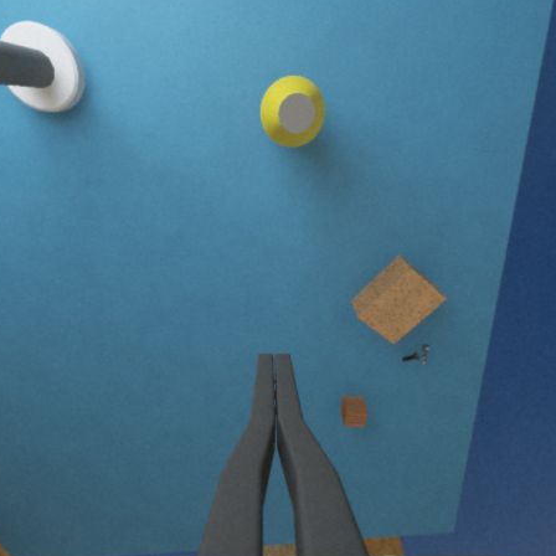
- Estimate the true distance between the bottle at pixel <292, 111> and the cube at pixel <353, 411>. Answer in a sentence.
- The actual distance between the bottle at pixel <292, 111> and the cube at pixel <353, 411> is close to 51.7 centimetres.
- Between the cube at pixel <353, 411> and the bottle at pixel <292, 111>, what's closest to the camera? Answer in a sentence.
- Of the cube at pixel <353, 411> and the bottle at pixel <292, 111>, nearest the camera position is the bottle.
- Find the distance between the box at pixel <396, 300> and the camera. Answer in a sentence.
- The box at pixel <396, 300> lies at roughly 50.2 centimetres from the camera.
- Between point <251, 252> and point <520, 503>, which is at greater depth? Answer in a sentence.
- Of point <251, 252> and point <520, 503>, the camera is farther from point <520, 503>.
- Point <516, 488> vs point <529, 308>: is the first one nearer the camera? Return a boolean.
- false
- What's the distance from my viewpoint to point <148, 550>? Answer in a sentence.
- Point <148, 550> is at a depth of 86.3 centimetres.
